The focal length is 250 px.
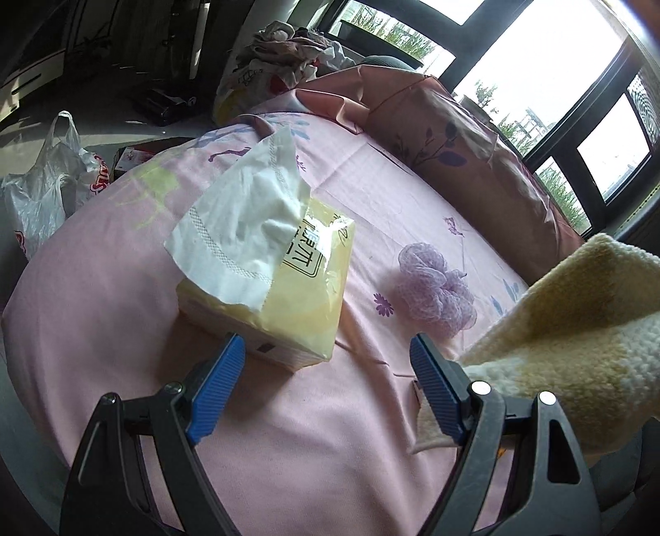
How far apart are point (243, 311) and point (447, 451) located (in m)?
0.22

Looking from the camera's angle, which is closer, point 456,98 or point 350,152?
point 350,152

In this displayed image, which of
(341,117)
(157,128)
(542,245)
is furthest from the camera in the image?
(157,128)

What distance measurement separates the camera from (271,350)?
0.448ft

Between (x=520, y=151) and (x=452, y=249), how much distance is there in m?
1.12

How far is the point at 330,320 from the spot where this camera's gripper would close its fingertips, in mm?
12

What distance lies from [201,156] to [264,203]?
5.65 inches

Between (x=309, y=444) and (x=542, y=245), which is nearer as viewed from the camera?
(x=309, y=444)

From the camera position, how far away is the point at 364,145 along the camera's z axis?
42.6cm

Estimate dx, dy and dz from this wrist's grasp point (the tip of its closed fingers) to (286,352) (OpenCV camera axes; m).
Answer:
(-0.024, 0.010, 0.001)

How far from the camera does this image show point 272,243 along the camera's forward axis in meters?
0.14

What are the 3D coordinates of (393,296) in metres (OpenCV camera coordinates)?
(0.064, 0.027, 0.252)

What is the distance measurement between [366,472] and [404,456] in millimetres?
39

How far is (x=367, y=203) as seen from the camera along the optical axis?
1.047 feet

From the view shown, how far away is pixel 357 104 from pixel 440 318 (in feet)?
1.41

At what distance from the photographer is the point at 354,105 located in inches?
16.66

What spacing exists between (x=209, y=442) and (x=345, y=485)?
0.305 ft

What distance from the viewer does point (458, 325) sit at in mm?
228

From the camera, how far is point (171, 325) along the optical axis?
13.4cm

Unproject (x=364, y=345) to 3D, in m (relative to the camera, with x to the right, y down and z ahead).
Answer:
(0.027, 0.060, 0.195)

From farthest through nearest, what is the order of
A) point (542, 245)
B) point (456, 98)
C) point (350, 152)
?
point (456, 98) → point (542, 245) → point (350, 152)

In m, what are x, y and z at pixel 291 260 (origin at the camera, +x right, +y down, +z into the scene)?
(-0.022, -0.006, 0.143)

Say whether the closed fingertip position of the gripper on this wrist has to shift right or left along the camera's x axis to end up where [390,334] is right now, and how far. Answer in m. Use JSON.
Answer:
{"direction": "right", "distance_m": 0.055}

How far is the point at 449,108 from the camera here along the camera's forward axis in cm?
45.5

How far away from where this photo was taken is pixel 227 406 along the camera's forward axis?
0.13m

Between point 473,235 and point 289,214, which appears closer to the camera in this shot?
point 289,214

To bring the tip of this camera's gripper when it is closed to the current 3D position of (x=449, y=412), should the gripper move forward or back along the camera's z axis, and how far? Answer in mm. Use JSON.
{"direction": "back", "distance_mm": 63}
